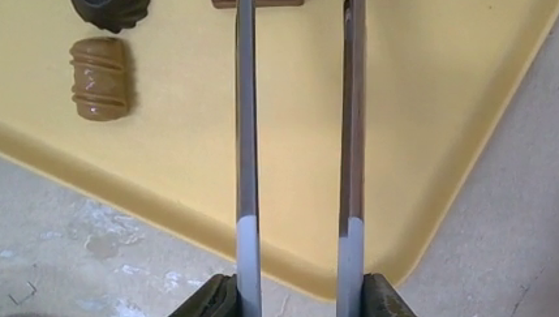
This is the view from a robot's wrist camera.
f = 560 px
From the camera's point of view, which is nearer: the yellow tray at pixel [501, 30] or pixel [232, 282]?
pixel [232, 282]

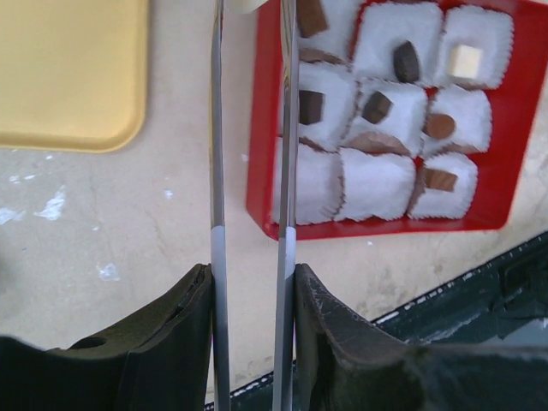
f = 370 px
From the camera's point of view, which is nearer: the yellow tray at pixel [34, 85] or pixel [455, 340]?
the yellow tray at pixel [34, 85]

